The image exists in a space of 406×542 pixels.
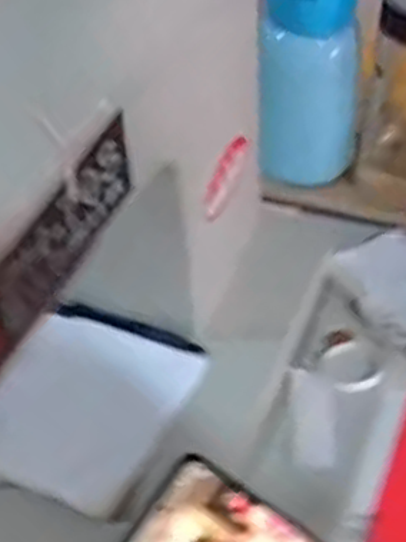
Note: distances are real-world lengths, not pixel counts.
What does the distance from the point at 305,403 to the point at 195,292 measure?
11.7 cm

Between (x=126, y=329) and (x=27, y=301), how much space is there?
23.0 centimetres

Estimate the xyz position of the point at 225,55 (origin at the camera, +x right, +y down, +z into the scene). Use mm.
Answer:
(14, -126, 577)

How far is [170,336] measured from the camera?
0.598 metres

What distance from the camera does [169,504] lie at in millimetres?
487

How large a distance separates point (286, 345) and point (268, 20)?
244 millimetres

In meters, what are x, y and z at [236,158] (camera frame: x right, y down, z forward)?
(0.021, -0.068, 0.587)

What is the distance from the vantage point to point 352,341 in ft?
2.162

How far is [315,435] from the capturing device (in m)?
0.610

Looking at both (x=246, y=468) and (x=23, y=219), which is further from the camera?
(x=246, y=468)

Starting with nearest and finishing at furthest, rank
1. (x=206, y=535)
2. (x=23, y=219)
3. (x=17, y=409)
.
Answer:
(x=23, y=219) < (x=206, y=535) < (x=17, y=409)

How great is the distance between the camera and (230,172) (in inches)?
22.90

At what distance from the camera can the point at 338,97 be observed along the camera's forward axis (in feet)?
2.387

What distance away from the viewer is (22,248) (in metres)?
0.368

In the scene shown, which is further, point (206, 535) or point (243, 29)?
point (243, 29)

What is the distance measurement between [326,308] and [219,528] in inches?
9.70

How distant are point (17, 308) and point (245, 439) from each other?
0.248 m

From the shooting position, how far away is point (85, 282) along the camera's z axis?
60.2 cm

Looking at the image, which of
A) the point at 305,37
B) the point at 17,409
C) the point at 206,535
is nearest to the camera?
the point at 206,535

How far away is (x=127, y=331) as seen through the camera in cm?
60.5

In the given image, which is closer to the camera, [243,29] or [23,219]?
[23,219]

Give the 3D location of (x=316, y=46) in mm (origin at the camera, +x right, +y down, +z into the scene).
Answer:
(84, -162, 707)
